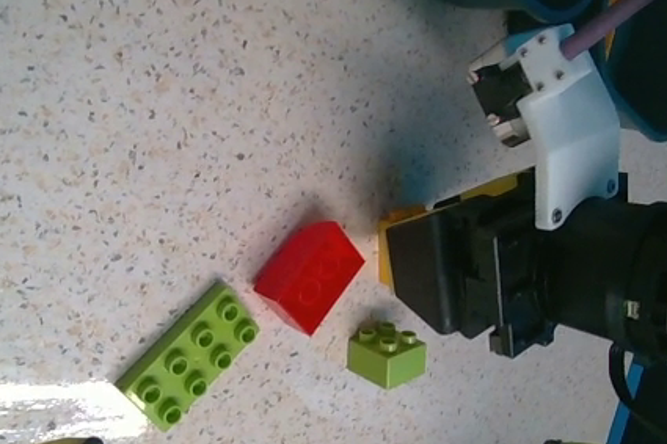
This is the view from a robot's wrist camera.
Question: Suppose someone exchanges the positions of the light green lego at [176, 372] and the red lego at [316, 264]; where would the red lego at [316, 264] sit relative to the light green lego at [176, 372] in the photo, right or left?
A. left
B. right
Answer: A

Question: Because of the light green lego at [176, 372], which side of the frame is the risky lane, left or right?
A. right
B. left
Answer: B

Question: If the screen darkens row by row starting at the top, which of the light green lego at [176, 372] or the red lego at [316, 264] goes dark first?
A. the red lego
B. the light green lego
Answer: A

